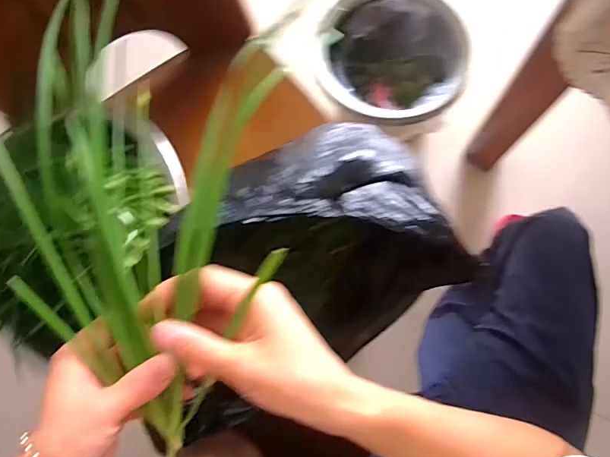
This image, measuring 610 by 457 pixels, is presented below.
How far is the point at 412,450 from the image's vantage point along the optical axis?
0.262 m

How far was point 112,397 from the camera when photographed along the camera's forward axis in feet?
0.796

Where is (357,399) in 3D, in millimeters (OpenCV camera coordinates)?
(26, 94, 244)

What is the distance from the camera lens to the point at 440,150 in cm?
95.7

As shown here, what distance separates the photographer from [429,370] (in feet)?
1.809

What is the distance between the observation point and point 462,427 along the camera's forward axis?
0.271 metres

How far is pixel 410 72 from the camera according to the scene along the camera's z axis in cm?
86.6

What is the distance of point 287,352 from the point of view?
23.8 centimetres

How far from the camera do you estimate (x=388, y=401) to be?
0.829 feet

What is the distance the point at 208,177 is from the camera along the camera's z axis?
10.06 inches
